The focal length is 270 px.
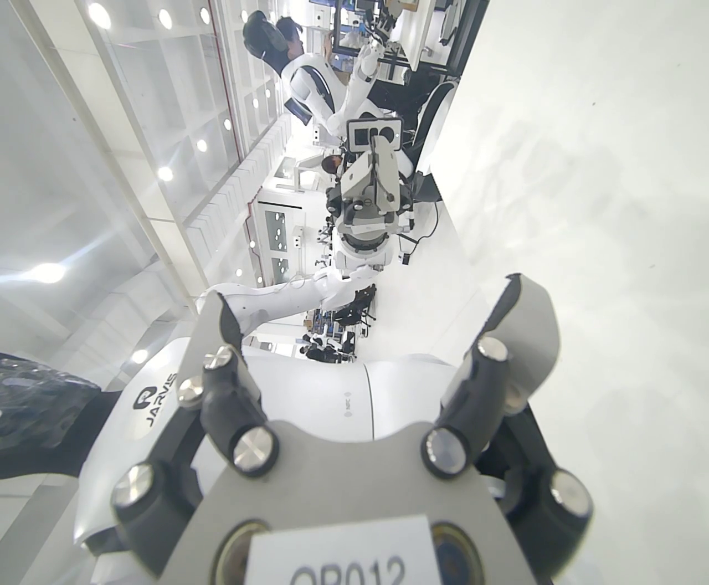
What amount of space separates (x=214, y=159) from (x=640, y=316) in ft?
21.399

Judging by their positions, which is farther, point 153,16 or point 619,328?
point 153,16

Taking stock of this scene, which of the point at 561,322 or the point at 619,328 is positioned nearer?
the point at 619,328

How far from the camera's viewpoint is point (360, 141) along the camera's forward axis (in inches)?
11.64

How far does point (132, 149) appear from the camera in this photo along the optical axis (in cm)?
322.1

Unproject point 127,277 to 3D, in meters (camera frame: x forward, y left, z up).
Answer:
(4.003, 3.776, 0.033)

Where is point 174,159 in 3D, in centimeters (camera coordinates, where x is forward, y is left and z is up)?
(427.9, 320.1, 210.1)

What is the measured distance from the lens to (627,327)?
158 millimetres

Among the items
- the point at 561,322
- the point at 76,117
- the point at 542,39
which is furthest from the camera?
the point at 76,117

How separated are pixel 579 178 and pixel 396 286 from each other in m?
3.108

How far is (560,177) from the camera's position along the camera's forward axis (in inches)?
8.70

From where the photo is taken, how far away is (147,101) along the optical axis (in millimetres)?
3554

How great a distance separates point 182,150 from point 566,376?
5.857m

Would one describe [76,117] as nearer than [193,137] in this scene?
Yes

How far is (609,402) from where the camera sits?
0.163 metres

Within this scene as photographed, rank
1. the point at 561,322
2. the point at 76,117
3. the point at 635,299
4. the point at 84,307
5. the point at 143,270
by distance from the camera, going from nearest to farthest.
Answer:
the point at 635,299, the point at 561,322, the point at 76,117, the point at 84,307, the point at 143,270

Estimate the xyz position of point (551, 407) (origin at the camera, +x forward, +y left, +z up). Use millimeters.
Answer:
(201, -156, -103)

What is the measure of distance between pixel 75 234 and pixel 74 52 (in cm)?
195.9

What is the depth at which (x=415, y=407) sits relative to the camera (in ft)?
1.337

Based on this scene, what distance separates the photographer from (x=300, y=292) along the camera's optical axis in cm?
65.6

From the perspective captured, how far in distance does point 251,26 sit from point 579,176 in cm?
186.7

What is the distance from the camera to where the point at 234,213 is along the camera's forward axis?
5.586 metres

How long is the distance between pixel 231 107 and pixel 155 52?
1798 millimetres
